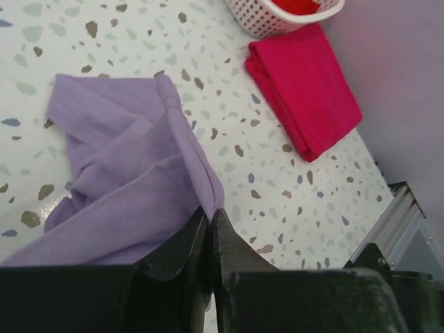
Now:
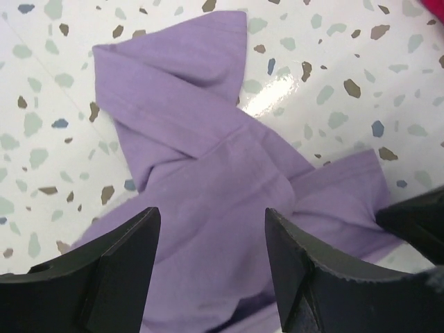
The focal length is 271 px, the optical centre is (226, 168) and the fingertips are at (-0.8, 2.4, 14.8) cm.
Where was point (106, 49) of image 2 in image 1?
[70, 78]
